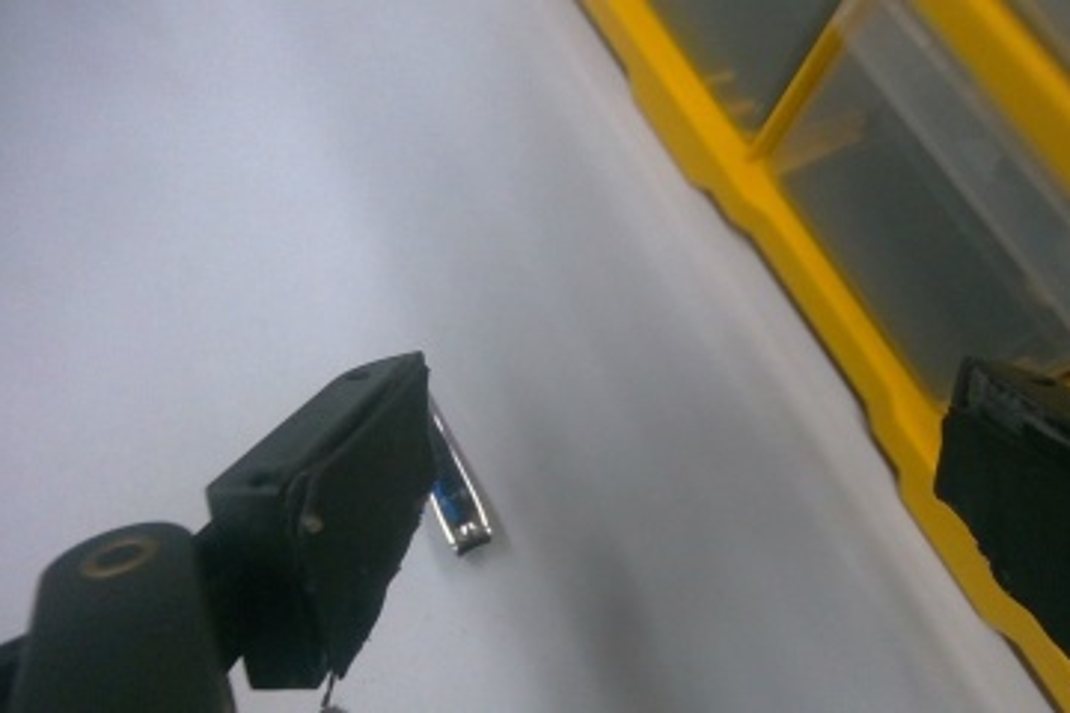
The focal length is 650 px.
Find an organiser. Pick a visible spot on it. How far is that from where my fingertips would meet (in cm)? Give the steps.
Where the fingertips would meet: at (671, 393), depth ≈ 11.2 cm
Organiser: at (985, 274), depth ≈ 18.0 cm
Forward = object depth - fingertip depth = 18.0 - 11.2 = 6.8 cm
Right of the fingertips ≈ 9.4 cm
Down from the fingertips ≈ -2.9 cm
Straight-line distance = sqrt(forward^2 + right^2 + down^2) = sqrt(6.8^2 + 9.4^2 + (-2.9)^2) = 12.0 cm
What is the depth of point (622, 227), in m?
0.247
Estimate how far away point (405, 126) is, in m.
0.241
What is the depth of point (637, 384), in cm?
22.4
